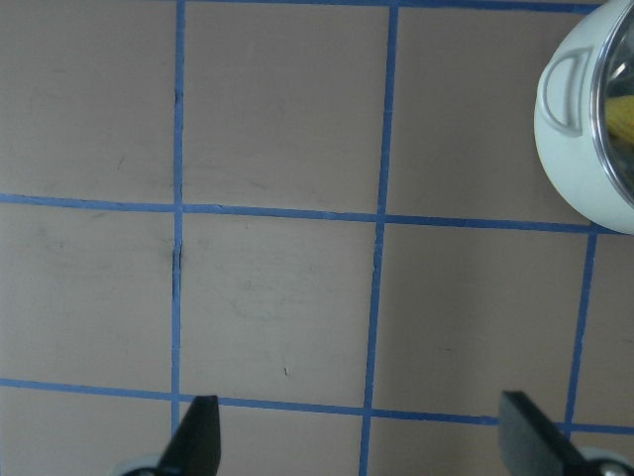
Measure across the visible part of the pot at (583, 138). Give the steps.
Actual span ≈ 19.4 cm
Edges: (583, 19), (583, 215)
Span in pixels = 215 - 19 = 196 px
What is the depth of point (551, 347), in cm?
53.6
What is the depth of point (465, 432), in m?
0.555
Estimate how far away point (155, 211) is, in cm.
54.8
